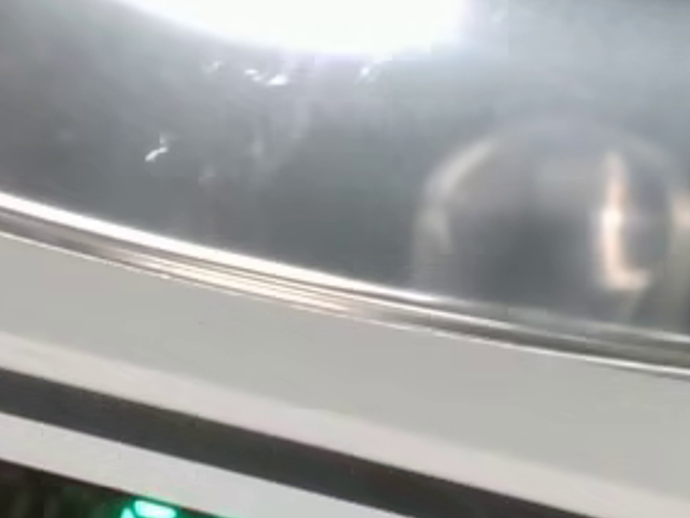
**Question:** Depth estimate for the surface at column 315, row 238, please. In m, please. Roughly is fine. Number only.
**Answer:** 0.21

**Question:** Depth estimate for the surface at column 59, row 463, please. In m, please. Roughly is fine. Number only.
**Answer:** 0.21

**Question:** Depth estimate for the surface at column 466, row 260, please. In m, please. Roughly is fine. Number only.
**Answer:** 0.21

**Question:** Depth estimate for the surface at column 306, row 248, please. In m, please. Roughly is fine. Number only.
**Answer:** 0.21

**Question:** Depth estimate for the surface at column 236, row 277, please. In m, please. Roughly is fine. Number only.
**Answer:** 0.21

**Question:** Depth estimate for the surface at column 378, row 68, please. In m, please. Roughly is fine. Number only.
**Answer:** 0.23

